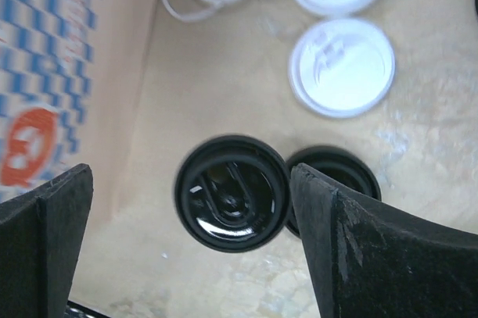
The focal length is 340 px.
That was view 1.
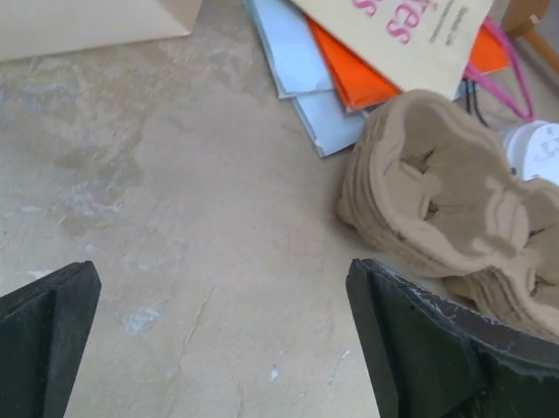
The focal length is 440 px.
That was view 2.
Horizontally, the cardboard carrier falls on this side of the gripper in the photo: right
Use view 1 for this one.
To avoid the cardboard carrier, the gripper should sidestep right.
